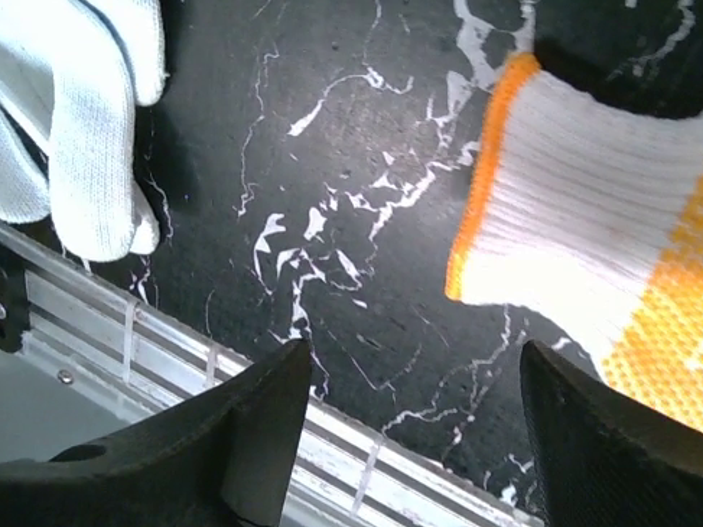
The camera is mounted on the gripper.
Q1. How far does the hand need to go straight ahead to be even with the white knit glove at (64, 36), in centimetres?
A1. 10.3 cm in the pointing direction.

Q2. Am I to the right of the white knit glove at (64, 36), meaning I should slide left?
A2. yes

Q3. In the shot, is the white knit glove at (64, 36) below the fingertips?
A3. No.

